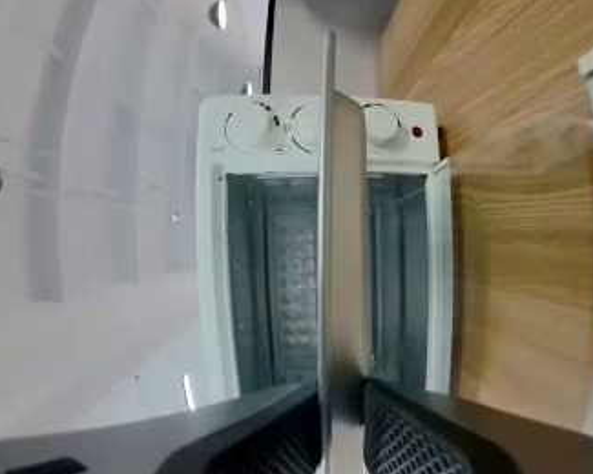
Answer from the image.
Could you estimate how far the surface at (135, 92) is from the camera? 153.6 inches
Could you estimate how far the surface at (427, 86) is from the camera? 12.6 inches
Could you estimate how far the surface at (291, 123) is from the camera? 10.3 inches
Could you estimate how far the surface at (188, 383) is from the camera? 159.3 inches
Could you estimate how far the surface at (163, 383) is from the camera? 169.8 inches
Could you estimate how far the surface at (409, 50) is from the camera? 14.5 inches
